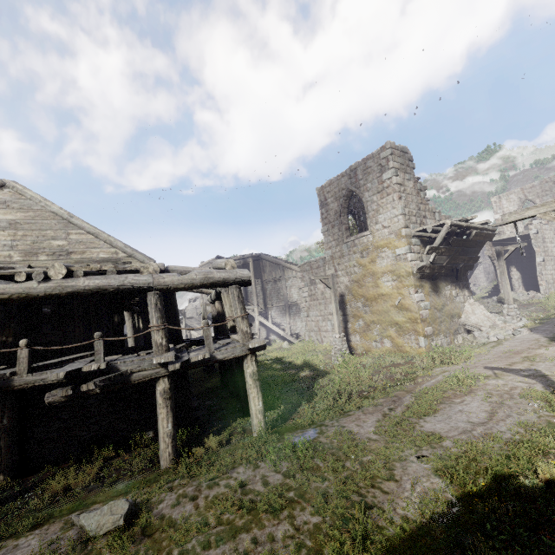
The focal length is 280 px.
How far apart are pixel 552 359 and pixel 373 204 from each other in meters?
10.2

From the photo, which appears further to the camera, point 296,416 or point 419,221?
point 419,221

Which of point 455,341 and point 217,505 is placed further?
point 455,341

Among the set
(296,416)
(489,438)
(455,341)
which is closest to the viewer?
(489,438)

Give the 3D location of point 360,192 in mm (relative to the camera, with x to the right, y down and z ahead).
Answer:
(4943, -5098, 16562)

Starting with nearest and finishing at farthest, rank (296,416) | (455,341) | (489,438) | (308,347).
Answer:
(489,438), (296,416), (455,341), (308,347)

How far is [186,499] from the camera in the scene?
535 cm

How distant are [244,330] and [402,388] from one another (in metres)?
5.83

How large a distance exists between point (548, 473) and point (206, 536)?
5.80m

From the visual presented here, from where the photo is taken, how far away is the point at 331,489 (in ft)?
16.7

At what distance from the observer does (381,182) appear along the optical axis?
15.3 m

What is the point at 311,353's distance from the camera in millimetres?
20375

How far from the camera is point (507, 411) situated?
691 cm

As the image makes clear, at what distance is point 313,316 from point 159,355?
16.5m

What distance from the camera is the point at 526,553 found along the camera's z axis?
3.52 metres

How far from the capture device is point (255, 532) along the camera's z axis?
432 centimetres

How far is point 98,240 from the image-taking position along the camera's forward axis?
9.82 m

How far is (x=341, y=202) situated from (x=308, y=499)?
52.7 ft

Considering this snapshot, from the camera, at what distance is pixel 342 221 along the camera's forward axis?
1781cm

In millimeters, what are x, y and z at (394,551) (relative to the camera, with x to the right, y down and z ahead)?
(1553, 3643, 3695)

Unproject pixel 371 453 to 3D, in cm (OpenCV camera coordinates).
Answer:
(206, 384, 606)

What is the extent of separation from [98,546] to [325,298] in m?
18.3

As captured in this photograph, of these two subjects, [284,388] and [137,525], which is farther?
[284,388]
